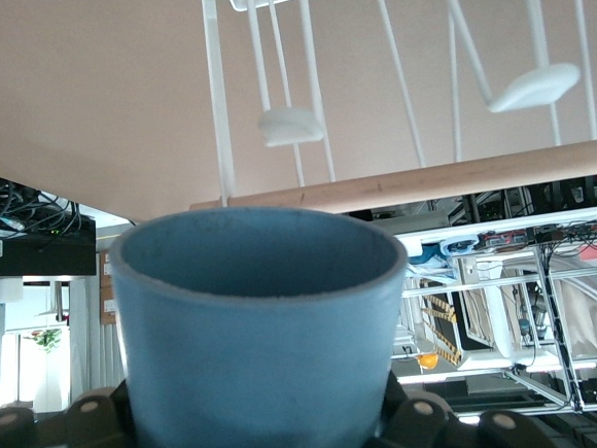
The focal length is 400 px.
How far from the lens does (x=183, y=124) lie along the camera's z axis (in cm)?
44.9

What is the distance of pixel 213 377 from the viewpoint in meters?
0.084

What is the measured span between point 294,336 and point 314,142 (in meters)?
0.487

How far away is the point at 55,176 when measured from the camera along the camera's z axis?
55.5 centimetres

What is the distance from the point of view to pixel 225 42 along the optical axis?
0.322 metres

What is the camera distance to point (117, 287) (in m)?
0.088

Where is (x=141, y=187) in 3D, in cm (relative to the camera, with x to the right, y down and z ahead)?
(-25.6, -5.9, 64.4)

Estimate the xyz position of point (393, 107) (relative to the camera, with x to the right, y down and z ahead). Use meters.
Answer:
(0.113, -0.138, 0.474)

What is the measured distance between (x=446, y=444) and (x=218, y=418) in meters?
0.054

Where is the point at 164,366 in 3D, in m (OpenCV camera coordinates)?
(-0.030, 0.032, 0.088)

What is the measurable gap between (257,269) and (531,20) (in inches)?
13.14

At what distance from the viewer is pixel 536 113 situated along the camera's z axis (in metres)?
0.545

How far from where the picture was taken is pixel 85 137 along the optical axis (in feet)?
1.479

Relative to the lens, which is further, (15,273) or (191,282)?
(15,273)

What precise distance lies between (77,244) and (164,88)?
54.8cm

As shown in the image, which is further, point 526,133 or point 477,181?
point 526,133

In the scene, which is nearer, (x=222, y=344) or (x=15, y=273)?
(x=222, y=344)

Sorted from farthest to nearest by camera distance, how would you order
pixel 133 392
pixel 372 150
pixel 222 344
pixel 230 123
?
pixel 372 150, pixel 230 123, pixel 133 392, pixel 222 344

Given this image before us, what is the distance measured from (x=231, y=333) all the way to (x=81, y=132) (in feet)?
1.452

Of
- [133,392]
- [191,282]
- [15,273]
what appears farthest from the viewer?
[15,273]

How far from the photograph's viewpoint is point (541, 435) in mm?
98

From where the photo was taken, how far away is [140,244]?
0.114 metres

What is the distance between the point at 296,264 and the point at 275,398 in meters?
0.060
